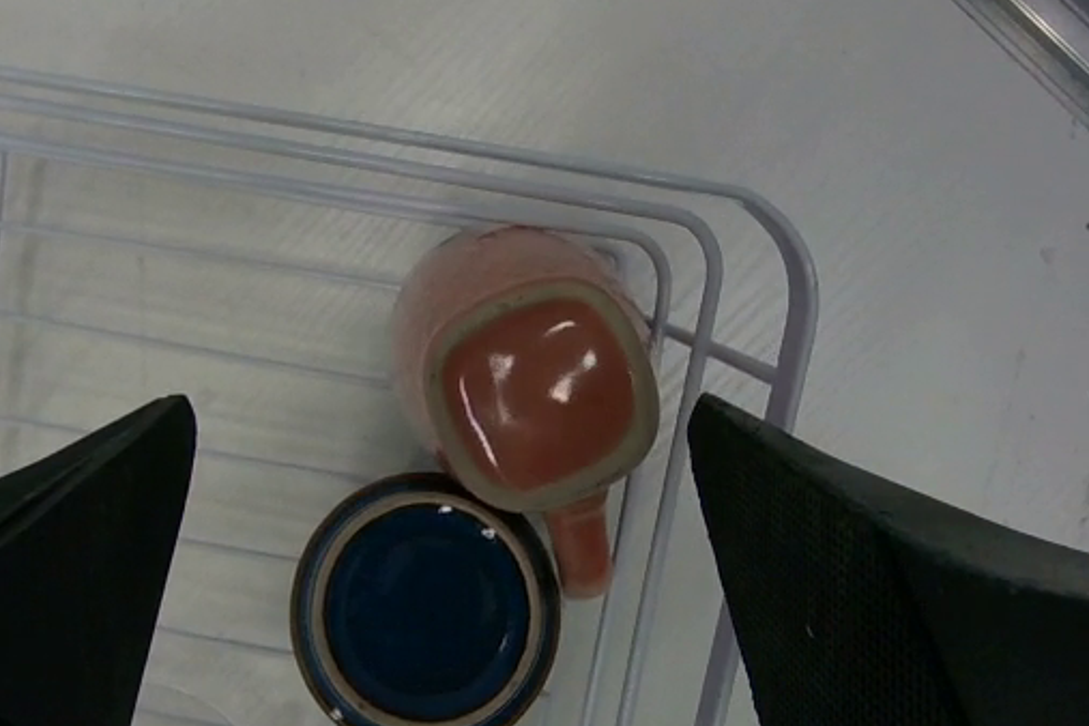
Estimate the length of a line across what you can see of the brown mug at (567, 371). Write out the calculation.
True size ≈ 4.8 cm
Edge pixels: (458, 477), (635, 307)
Apparent size = √((635 − 458)² + (477 − 307)²) = 245 px
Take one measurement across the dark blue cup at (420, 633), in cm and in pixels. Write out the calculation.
True size ≈ 5.8 cm
Edge pixels: (295, 645), (558, 620)
Apparent size = √((558 − 295)² + (645 − 620)²) = 264 px
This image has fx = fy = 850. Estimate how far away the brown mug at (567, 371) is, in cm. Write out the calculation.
Distance = focal length × true size ÷ apparent size = 850 × 4.8 ÷ 245 = 16.7 cm
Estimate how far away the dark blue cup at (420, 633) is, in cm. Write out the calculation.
Distance = focal length × true size ÷ apparent size = 850 × 5.8 ÷ 264 = 18.7 cm
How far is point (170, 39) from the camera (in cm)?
26.6
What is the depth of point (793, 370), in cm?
26.2
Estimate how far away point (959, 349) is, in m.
0.258
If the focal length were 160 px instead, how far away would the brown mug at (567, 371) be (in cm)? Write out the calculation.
Distance = focal length × true size ÷ apparent size = 160 × 4.8 ÷ 245 = 3.1 cm
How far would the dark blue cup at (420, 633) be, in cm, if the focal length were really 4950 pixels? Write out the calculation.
Distance = focal length × true size ÷ apparent size = 4950 × 5.8 ÷ 264 = 108.8 cm
